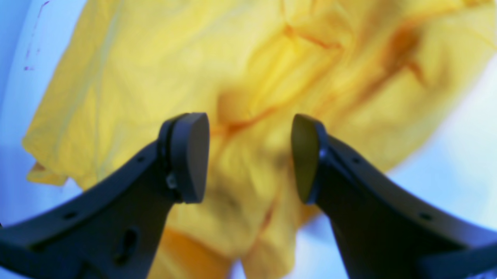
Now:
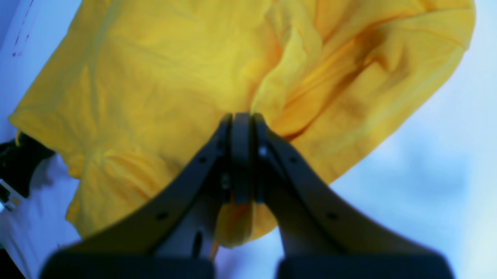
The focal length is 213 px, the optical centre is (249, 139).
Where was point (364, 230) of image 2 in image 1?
on the gripper
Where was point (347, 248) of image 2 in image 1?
on the gripper
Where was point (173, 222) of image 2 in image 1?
on the gripper
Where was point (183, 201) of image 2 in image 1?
on the gripper
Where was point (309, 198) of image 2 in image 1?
on the gripper
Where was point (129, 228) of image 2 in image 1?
on the gripper
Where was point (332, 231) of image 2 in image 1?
on the gripper
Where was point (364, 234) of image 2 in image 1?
on the gripper
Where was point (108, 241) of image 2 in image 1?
on the gripper
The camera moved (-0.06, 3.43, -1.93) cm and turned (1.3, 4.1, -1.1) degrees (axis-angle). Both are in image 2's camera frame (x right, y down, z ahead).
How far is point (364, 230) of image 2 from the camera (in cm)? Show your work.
Same point in image 1: it moves with the camera, so can't triangulate
Depth by eye ~ 5.3 cm
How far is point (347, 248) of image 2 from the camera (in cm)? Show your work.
Same point in image 1: it moves with the camera, so can't triangulate
Depth by eye ~ 4.8 cm
